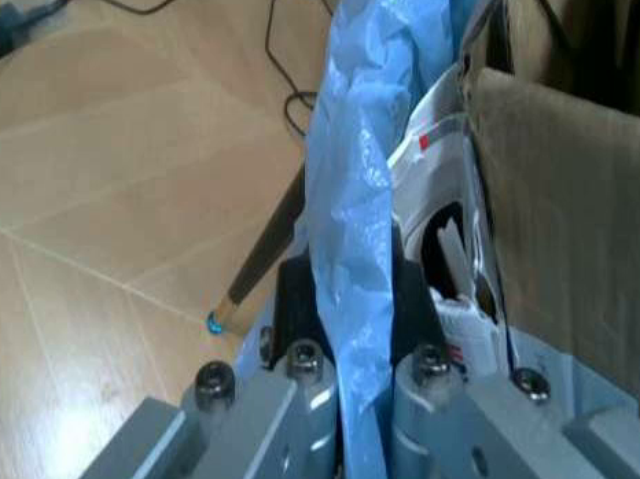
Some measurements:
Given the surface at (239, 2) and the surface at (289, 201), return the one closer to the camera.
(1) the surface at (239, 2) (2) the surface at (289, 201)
(2)
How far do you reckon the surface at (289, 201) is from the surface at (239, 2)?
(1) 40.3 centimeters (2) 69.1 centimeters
(2)
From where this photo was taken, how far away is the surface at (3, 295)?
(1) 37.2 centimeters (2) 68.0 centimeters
(2)
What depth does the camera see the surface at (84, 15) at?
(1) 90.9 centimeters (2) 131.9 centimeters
(1)
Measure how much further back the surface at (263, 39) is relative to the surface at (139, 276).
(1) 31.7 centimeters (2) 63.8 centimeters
(1)
